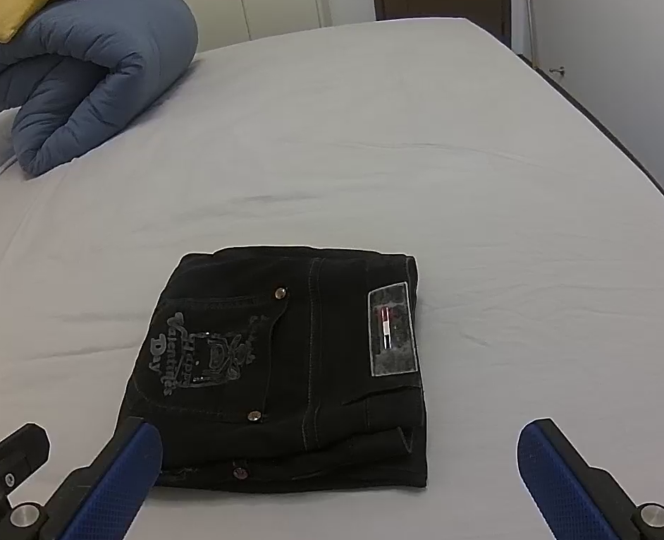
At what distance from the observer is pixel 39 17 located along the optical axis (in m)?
0.858

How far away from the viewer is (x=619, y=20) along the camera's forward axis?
5.816ft

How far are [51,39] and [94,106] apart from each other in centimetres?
25.3

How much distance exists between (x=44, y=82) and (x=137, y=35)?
0.314 metres

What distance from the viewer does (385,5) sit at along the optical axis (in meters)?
3.098

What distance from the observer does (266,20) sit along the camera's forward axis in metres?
2.768

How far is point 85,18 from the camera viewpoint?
0.888 m

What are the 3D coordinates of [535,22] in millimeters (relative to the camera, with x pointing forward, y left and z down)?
(2943, -1635, -2115)

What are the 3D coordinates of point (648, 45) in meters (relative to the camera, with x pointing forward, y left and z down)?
(1.587, -1.575, -1.218)

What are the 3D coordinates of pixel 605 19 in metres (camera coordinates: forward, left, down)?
(1.913, -1.578, -1.557)

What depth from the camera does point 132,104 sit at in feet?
3.448

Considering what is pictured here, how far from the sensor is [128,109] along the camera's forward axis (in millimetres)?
1044

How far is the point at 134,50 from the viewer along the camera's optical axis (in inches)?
37.15

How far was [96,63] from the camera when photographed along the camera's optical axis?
94.7 centimetres
